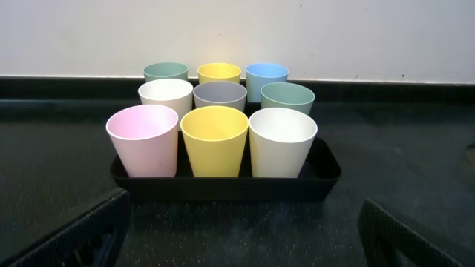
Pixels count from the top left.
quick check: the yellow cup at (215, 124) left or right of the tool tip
Left

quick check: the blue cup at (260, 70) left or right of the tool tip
Right

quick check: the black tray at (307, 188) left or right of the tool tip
Right

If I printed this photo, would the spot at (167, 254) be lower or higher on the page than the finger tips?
Lower

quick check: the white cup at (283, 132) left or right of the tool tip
Right

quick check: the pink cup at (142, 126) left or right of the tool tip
Left

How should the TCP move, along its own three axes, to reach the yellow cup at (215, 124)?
Left 3.4 centimeters, down 4.8 centimeters, forward 19.8 centimeters

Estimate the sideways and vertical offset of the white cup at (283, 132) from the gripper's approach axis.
Right 5.0 centimeters, down 5.9 centimeters

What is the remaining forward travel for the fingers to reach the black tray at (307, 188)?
About 14.8 centimeters

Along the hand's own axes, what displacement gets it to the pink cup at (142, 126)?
Left 11.5 centimeters, down 4.2 centimeters, forward 17.5 centimeters

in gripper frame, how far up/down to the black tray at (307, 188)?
Down 10.0 centimeters

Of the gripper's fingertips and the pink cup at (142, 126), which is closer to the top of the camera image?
The pink cup at (142, 126)

